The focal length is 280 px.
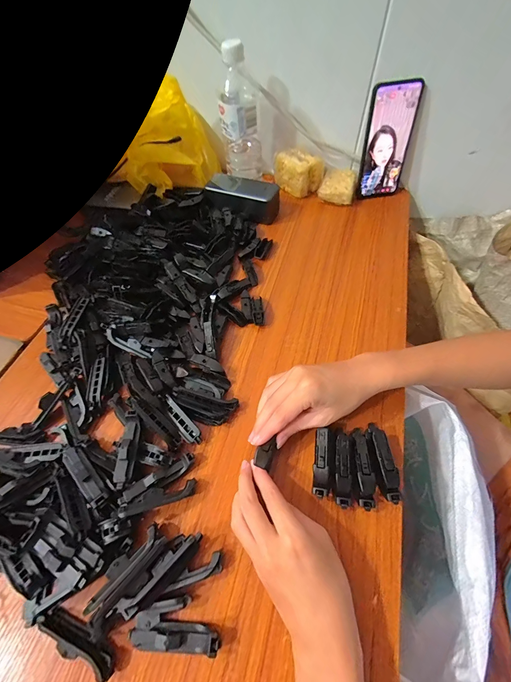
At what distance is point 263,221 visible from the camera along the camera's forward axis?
0.510 metres

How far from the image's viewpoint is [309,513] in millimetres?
274

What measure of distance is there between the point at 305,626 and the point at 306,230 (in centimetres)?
51.1

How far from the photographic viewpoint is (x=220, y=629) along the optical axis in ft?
0.763

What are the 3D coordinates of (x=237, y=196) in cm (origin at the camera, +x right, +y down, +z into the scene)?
(-3.1, -25.5, 49.3)

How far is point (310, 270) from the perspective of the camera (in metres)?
0.456

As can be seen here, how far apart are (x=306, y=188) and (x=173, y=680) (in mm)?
666

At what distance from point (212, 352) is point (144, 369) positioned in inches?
3.23

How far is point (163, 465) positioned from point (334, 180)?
0.557m

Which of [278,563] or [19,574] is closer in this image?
[278,563]

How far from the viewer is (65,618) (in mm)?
238

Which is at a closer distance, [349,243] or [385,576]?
[385,576]

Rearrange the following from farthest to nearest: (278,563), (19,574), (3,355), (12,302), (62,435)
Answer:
(12,302) > (3,355) > (62,435) > (19,574) > (278,563)

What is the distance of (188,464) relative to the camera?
0.949 feet

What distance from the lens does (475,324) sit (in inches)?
17.00

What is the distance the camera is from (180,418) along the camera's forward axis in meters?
0.315

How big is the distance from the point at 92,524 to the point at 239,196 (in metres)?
0.498

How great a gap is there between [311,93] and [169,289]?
0.430 meters

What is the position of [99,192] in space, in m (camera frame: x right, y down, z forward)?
(-0.303, -0.290, 0.546)

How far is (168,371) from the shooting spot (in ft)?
1.094

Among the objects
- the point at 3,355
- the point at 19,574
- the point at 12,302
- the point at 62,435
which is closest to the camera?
the point at 19,574

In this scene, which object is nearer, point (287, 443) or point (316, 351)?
point (287, 443)

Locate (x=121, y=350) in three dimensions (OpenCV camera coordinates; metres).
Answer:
(-0.171, 0.012, 0.357)
